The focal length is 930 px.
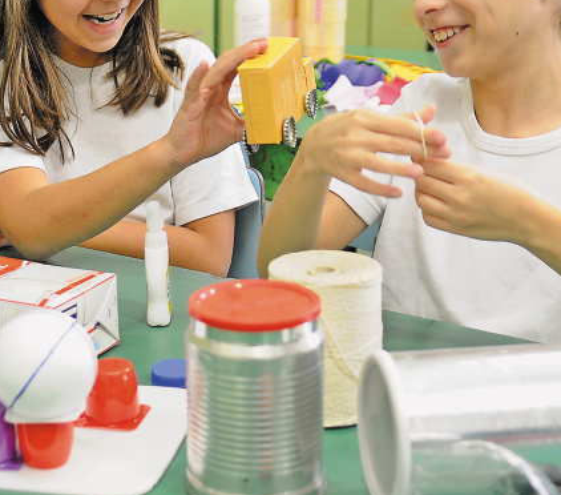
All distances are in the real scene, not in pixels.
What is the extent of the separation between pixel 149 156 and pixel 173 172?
4 cm

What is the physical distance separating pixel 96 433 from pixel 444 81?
0.79 metres

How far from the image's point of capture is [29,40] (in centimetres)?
146

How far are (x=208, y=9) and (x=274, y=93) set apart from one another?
2.65 metres

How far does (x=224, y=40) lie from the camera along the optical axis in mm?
3780

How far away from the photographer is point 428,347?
3.54 ft

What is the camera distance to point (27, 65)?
1.45m

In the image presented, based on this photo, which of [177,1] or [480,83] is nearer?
[480,83]

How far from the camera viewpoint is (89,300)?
3.38 ft

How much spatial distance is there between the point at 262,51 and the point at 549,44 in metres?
0.41

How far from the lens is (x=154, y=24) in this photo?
62.2 inches

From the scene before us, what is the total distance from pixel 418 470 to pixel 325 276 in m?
0.21

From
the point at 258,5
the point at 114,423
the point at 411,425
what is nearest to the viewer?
the point at 411,425

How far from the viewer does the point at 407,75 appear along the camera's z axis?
2.44 meters

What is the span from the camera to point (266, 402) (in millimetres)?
711

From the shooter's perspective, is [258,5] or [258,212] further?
[258,5]

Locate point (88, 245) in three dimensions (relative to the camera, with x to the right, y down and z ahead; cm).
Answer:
(-31, 0, 150)

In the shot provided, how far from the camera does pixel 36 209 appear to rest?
4.41 ft

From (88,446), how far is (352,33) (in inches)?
167

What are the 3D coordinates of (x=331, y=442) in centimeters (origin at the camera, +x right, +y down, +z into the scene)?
(5, 18, 88)

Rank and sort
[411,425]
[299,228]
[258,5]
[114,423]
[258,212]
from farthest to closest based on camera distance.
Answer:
[258,5] → [258,212] → [299,228] → [114,423] → [411,425]

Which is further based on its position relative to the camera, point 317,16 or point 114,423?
point 317,16

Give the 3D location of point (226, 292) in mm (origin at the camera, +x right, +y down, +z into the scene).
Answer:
(-44, 36, 765)
